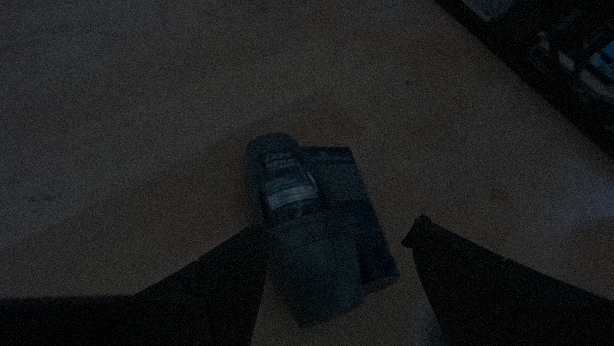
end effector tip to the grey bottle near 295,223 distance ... 3.8 cm.
